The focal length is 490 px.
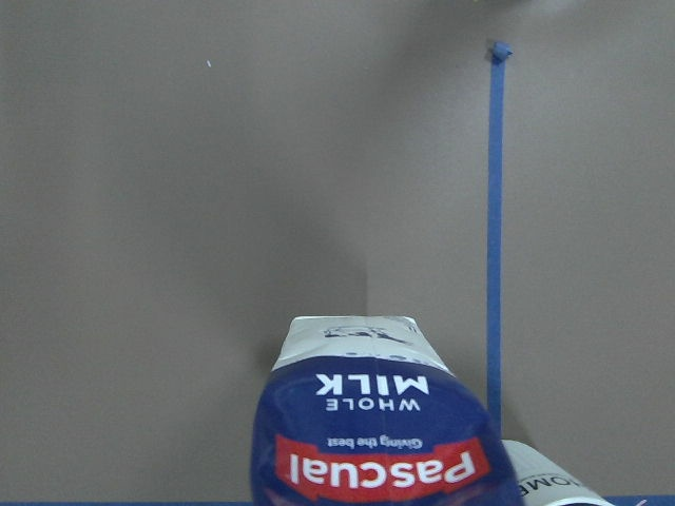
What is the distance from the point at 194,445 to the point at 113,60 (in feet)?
0.877

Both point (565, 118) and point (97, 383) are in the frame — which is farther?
point (565, 118)

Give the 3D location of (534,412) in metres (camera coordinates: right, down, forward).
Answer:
(0.137, 0.110, 0.342)

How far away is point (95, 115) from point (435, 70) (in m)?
0.236

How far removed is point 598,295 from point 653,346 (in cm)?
5.5

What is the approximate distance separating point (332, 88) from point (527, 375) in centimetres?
24.3

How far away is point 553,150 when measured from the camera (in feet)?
1.145

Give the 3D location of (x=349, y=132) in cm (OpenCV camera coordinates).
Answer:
(0.8, -8.6, 34.2)

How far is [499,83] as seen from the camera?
34.8 centimetres

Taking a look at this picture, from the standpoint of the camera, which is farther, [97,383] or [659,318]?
[659,318]

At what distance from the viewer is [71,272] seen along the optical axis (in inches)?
12.93

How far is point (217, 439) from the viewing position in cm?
32.9

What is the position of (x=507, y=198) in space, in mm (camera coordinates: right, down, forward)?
(120, -40, 346)

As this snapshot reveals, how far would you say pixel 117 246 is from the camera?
1.086 ft

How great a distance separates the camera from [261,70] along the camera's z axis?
340 mm

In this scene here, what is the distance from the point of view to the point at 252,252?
0.336 meters

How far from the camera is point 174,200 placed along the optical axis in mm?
334

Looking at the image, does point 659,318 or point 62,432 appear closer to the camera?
point 62,432

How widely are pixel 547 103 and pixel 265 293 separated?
24.1 cm

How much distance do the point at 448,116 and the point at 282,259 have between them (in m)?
0.154

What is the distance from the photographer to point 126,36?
1.102ft
